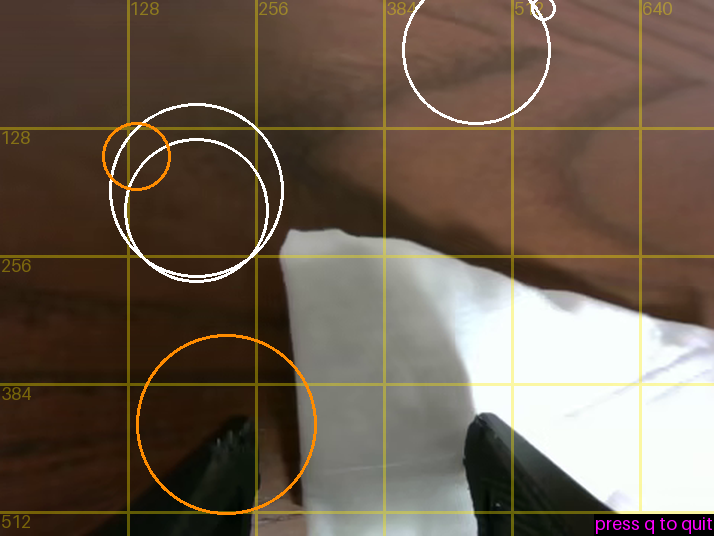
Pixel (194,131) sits 0.108 m from the camera.
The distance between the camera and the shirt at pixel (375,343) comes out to 0.121 m.
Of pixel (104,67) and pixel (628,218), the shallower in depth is pixel (104,67).
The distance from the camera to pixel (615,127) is 0.171 m.
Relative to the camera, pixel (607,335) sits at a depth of 0.158 m.
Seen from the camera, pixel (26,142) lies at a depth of 0.094 m.
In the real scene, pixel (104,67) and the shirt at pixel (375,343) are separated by 0.086 m, point to point.
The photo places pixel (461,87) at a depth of 0.142 m.
